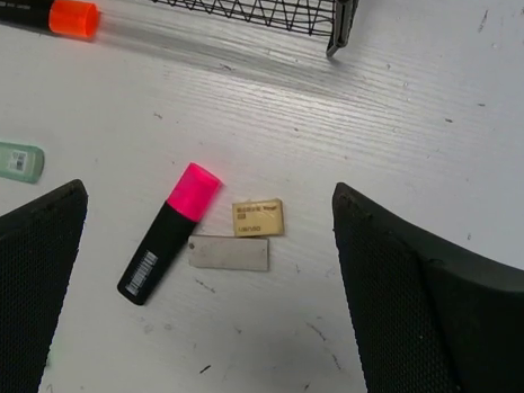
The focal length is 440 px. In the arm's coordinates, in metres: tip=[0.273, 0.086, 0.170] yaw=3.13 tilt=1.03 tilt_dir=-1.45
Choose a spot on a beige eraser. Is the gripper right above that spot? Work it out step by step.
Beige eraser: at (259, 216)
Where the gripper would land: (269, 195)
Error right in the picture ≈ -0.005 m
Error up in the picture ≈ -0.014 m
Picture right, in the arm's axes = (cos(yaw), sin(yaw)) = (cos(3.13), sin(3.13)) = (-1.000, 0.012)
Picture up, in the arm's axes = (-sin(yaw), cos(yaw)) = (-0.012, -1.000)
Move = error right · picture right + error up · picture up = -0.005 · (-1.000, 0.012) + (-0.014) · (-0.012, -1.000) = (0.005, 0.014) m
Goal = tip + move = (0.273, 0.086) + (0.005, 0.014) = (0.278, 0.100) m
Length of the move = √(0.005² + 0.014²) = 0.015 m
Lined up (within 0.02 m)? 0.015 < 0.02, so yes
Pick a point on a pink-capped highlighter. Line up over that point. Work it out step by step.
Pink-capped highlighter: at (168, 231)
Where the gripper would land: (269, 195)
Error right in the picture ≈ -0.067 m
Error up in the picture ≈ -0.024 m
Picture right, in the arm's axes = (cos(yaw), sin(yaw)) = (cos(3.13), sin(3.13)) = (-1.000, 0.012)
Picture up, in the arm's axes = (-sin(yaw), cos(yaw)) = (-0.012, -1.000)
Move = error right · picture right + error up · picture up = -0.067 · (-1.000, 0.012) + (-0.024) · (-0.012, -1.000) = (0.067, 0.023) m
Goal = tip + move = (0.273, 0.086) + (0.067, 0.023) = (0.340, 0.109) m
Length of the move = √(0.067² + 0.023²) = 0.071 m
Lined up before moving (within 0.02 m)? 0.071 ≥ 0.02, so no
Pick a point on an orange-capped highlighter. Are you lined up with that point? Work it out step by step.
Orange-capped highlighter: at (38, 14)
Where the gripper would land: (269, 195)
Error right in the picture ≈ -0.175 m
Error up in the picture ≈ 0.139 m
Picture right, in the arm's axes = (cos(yaw), sin(yaw)) = (cos(3.13), sin(3.13)) = (-1.000, 0.012)
Picture up, in the arm's axes = (-sin(yaw), cos(yaw)) = (-0.012, -1.000)
Move = error right · picture right + error up · picture up = -0.175 · (-1.000, 0.012) + 0.139 · (-0.012, -1.000) = (0.173, -0.141) m
Goal = tip + move = (0.273, 0.086) + (0.173, -0.141) = (0.446, -0.055) m
Length of the move = √(0.173² + (-0.141)²) = 0.223 m
Lined up (within 0.02 m)? 0.223 ≥ 0.02, so no
